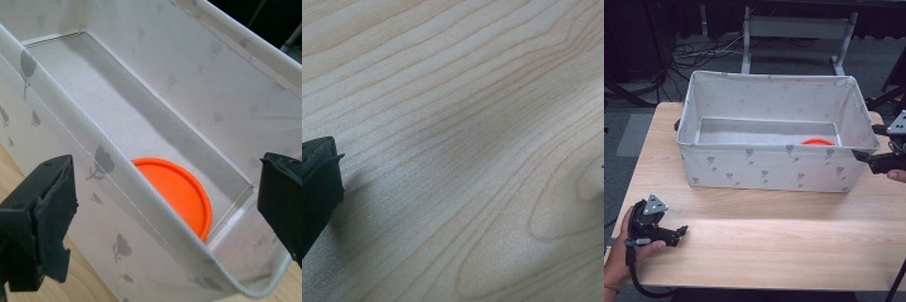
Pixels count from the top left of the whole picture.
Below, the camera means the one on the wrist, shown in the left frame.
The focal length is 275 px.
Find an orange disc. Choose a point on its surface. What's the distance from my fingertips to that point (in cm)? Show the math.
Where the fingertips would meet: at (166, 166), depth ≈ 11.2 cm
Orange disc: at (175, 194), depth ≈ 39.1 cm
Forward = object depth - fingertip depth = 39.1 - 11.2 = 27.9 cm
Right of the fingertips ≈ 3.4 cm
Down from the fingertips ≈ 5.6 cm
Total distance = sqrt(forward^2 + right^2 + down^2) = sqrt(27.9^2 + 3.4^2 + 5.6^2) = 28.7 cm
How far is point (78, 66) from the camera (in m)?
0.498
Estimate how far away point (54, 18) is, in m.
0.495
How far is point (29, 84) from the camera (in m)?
0.207
